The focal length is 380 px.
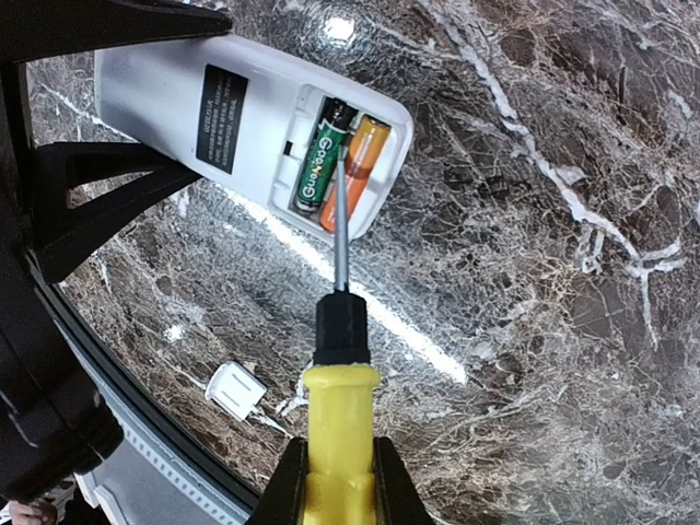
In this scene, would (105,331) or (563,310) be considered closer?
(563,310)

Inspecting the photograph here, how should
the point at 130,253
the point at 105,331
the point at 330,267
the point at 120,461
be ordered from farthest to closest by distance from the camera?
the point at 120,461, the point at 105,331, the point at 130,253, the point at 330,267

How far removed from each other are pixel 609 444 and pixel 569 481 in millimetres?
39

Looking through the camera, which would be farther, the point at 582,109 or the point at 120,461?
the point at 120,461

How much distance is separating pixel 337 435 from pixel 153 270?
220 mm

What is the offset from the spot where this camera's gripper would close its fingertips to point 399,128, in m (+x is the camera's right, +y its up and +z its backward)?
(0.017, 0.090, -0.006)

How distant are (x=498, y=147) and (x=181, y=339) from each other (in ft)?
0.802

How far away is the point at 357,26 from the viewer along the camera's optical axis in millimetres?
152

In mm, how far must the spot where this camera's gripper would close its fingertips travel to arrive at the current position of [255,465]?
233

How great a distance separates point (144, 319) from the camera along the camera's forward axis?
0.893 feet

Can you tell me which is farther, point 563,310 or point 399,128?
point 563,310

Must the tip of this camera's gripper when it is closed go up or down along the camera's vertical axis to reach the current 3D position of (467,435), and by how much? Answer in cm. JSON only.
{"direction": "down", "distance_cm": 5.1}

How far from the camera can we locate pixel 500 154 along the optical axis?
14.9 cm

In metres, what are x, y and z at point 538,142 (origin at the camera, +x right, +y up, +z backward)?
(0.086, 0.052, -0.141)

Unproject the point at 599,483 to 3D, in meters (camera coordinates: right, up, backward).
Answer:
(0.171, -0.145, -0.175)

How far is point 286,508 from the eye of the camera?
61 mm

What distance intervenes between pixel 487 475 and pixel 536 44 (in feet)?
0.797

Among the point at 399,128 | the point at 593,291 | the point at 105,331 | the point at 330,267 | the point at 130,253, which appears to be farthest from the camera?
the point at 105,331

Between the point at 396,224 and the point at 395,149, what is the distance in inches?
2.94

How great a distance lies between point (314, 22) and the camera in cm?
15.7

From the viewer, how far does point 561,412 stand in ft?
0.568

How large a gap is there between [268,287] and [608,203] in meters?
0.183

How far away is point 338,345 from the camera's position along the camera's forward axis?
8.6 cm

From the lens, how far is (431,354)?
191mm

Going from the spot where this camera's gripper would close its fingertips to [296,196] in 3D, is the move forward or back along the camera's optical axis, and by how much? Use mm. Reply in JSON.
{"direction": "forward", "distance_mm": 31}

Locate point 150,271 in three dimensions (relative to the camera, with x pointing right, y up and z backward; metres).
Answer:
(-0.138, -0.006, -0.251)

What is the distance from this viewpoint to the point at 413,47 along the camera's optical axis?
0.481ft
